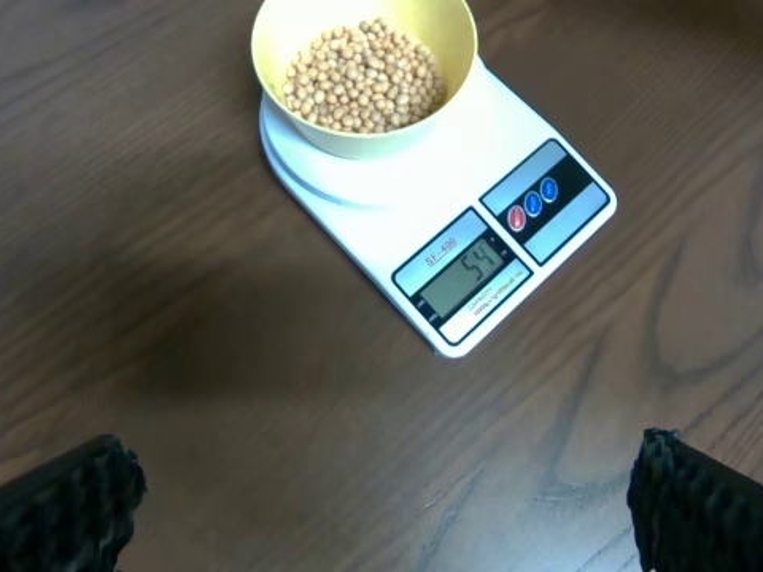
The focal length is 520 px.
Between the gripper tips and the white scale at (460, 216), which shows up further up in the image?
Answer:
The white scale at (460, 216) is further up in the image.
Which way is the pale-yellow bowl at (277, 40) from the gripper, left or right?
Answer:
Pretty sure it's left.
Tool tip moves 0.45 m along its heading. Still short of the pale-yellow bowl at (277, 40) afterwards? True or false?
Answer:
false
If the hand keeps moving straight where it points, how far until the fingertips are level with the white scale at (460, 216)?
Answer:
Approx. 22.5 cm.
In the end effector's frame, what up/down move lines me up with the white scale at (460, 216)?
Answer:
Shift 2.6 cm down.
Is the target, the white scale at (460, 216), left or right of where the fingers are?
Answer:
It's right for the white scale at (460, 216).
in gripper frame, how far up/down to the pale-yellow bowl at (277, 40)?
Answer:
Shift 6.9 cm up.
